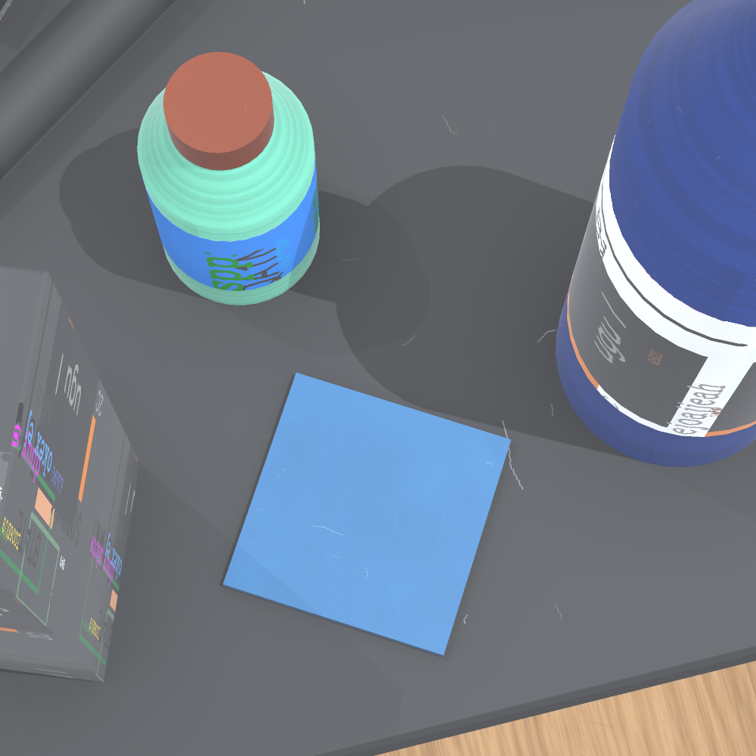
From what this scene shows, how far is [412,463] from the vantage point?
632 millimetres

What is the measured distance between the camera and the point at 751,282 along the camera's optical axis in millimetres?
462

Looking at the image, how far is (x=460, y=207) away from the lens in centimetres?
65.9

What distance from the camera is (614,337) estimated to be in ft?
1.814

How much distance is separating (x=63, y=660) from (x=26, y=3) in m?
0.232

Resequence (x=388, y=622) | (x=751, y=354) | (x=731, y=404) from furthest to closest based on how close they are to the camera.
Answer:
(x=388, y=622), (x=731, y=404), (x=751, y=354)

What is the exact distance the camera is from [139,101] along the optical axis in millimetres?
669

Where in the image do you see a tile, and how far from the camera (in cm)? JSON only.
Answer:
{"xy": [368, 514], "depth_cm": 62.8}

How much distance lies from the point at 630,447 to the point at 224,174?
0.156 metres

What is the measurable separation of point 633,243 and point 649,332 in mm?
41

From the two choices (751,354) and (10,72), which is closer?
(751,354)

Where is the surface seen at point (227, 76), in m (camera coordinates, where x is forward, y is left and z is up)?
(0.559, 0.041, 0.083)

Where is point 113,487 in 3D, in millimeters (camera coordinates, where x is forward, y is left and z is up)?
(587, 77, -32)

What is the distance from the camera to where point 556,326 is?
0.648 m

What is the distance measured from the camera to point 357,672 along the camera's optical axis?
0.619 m

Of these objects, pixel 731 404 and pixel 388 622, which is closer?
pixel 731 404

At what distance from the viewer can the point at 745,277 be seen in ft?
1.511

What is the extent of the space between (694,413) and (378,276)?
0.127m
